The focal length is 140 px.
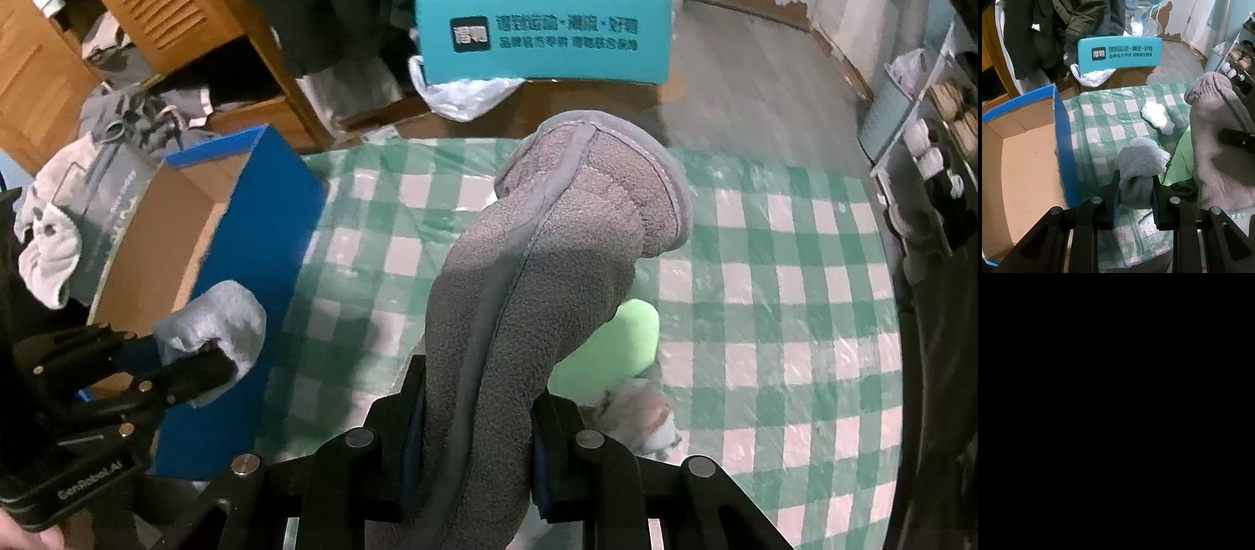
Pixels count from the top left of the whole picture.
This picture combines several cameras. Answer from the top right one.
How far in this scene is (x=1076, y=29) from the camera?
0.343 m

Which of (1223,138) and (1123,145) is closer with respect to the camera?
(1223,138)

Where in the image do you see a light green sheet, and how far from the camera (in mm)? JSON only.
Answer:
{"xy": [1182, 158], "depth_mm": 283}

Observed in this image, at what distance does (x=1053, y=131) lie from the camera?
0.301 meters

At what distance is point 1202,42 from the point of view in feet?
3.809

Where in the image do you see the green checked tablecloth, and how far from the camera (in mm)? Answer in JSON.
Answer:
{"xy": [1113, 122], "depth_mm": 320}

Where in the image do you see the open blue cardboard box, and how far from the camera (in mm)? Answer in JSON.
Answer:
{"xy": [1023, 158], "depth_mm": 269}

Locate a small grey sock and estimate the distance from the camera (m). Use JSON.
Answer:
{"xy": [1140, 160], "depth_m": 0.099}

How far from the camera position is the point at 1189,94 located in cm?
19.5

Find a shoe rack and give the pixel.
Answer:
(1247, 55)

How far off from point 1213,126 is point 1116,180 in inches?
5.60

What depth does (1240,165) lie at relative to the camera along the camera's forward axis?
0.109 m

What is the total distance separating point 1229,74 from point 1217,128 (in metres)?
1.182

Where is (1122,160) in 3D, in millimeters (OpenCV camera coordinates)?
(3, 20, 111)

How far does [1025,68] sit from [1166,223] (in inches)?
23.81

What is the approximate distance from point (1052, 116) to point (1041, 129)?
0.166ft

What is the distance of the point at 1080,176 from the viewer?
25.4cm

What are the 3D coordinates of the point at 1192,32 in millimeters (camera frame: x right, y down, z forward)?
(903, -1363, 1189)

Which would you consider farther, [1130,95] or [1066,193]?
[1130,95]

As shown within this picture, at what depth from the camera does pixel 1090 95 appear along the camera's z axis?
13.26 inches

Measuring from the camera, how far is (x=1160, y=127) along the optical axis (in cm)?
30.3

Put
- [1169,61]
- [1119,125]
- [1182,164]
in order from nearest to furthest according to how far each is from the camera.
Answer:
1. [1182,164]
2. [1119,125]
3. [1169,61]
